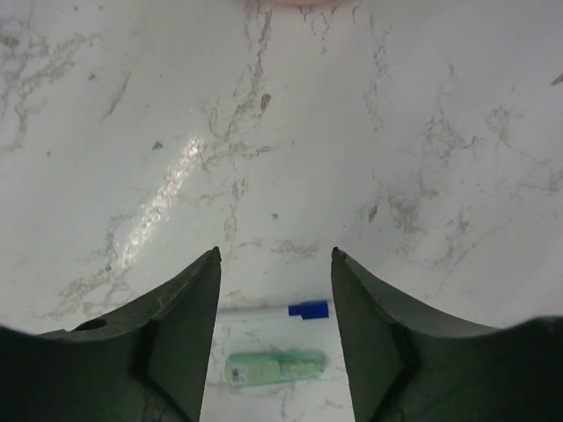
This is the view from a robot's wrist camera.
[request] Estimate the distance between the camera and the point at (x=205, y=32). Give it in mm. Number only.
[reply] 286
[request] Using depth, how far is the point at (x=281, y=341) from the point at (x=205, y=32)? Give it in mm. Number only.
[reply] 272
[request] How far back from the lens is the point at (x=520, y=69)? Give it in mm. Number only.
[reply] 265
